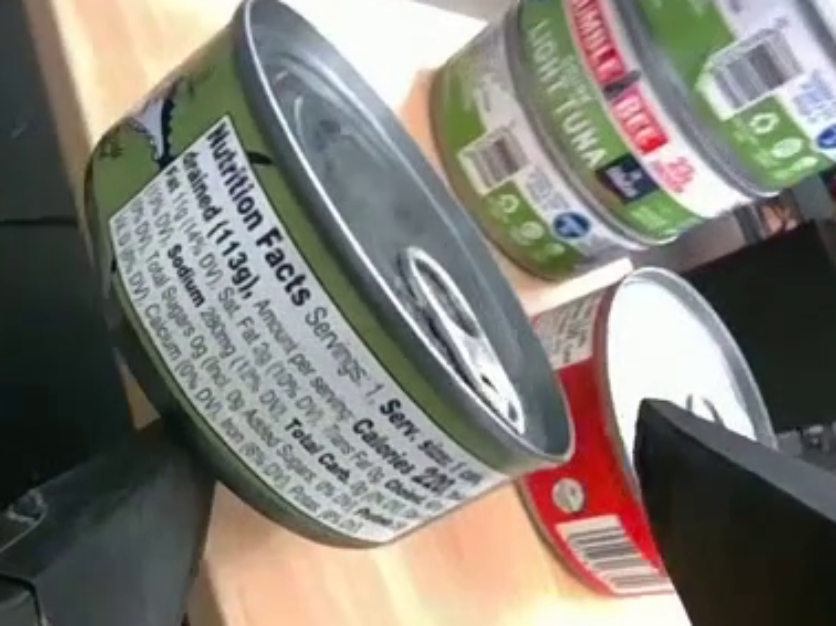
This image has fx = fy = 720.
Operator: Planning a pinch grasp on the green-labelled can: how wide is it?
A) 124 mm
B) 69 mm
Robot: B)
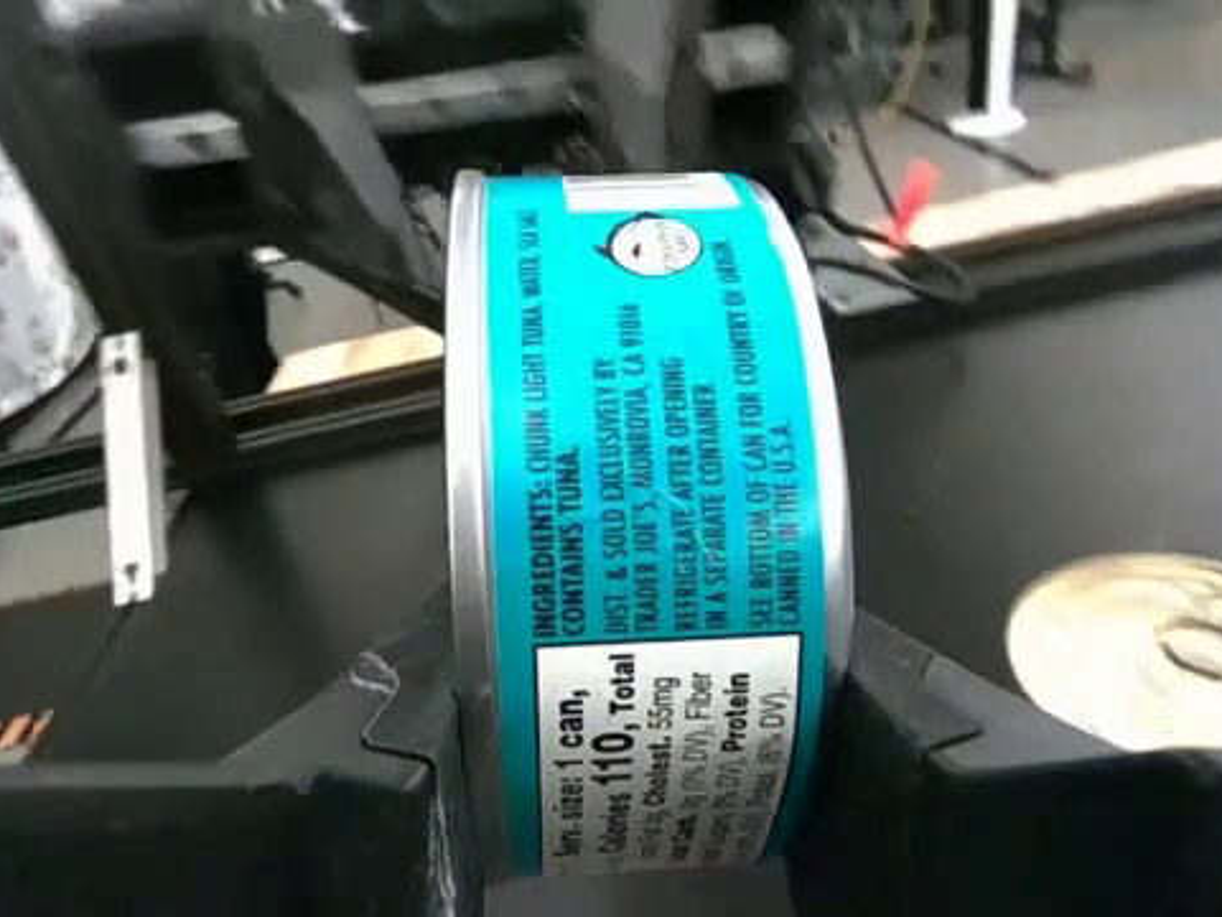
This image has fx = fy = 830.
Operator: Planning a pinch grasp on the teal can: how wide is it?
A) 34 mm
B) 55 mm
C) 90 mm
Robot: A)
